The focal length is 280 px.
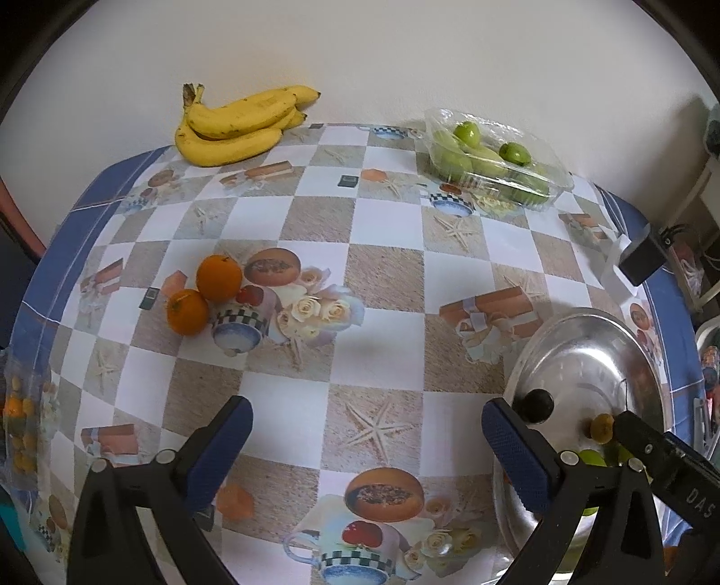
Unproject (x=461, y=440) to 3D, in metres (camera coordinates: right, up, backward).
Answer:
(0.068, -0.088, -0.174)

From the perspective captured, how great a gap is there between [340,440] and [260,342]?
3.71 inches

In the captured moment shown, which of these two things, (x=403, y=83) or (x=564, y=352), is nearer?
(x=564, y=352)

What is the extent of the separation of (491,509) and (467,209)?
28.3 centimetres

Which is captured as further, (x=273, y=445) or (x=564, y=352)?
(x=564, y=352)

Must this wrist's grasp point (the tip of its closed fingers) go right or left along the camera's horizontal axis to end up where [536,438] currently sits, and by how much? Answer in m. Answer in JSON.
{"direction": "right", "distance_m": 0.059}

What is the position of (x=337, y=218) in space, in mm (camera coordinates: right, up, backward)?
(-26, 94, -254)

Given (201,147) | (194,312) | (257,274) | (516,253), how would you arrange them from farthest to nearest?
(201,147) → (516,253) → (257,274) → (194,312)

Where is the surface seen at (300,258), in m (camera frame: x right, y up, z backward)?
(-0.056, 0.051, -0.235)

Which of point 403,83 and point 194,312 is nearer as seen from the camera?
point 194,312

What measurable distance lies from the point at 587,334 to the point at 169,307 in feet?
1.18

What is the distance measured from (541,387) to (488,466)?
0.08 metres

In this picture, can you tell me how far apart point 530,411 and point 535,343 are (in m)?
0.05

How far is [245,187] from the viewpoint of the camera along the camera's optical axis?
10.94 inches

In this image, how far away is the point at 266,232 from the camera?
24.7 cm

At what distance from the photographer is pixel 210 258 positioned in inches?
7.66

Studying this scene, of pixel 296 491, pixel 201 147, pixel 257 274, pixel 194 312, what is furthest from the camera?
pixel 201 147

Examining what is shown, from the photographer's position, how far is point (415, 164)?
1.008ft

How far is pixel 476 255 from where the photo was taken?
0.24 metres

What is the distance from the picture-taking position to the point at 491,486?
0.16 meters

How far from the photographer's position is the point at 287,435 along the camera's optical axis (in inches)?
6.79

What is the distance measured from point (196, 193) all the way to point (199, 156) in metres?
0.07

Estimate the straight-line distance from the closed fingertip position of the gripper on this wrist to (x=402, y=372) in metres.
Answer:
0.07

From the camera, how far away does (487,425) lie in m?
0.10

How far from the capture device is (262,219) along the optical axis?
0.833 ft

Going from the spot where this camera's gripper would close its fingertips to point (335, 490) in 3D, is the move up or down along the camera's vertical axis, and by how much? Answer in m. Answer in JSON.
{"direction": "down", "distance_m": 0.081}

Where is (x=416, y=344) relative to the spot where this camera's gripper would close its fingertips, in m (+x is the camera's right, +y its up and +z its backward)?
(0.039, 0.014, -0.074)
